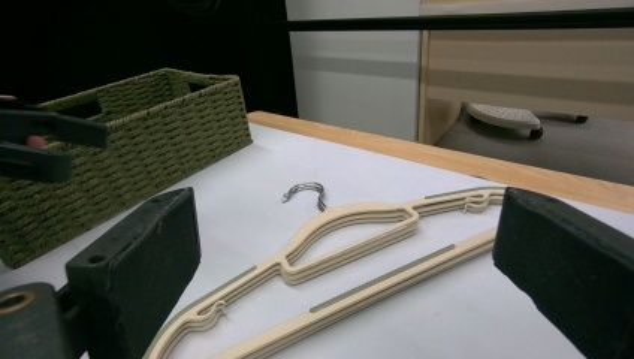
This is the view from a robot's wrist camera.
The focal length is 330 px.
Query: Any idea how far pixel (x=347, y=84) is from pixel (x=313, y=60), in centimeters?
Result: ~23.2 cm
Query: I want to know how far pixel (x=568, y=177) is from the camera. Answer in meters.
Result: Its depth is about 0.426 m.
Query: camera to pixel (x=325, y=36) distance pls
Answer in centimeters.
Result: 160.6 cm or so.
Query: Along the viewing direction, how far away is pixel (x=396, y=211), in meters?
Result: 0.372 m.
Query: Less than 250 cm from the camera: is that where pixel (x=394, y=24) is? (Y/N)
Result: Y
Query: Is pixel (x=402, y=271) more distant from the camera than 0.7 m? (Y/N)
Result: N
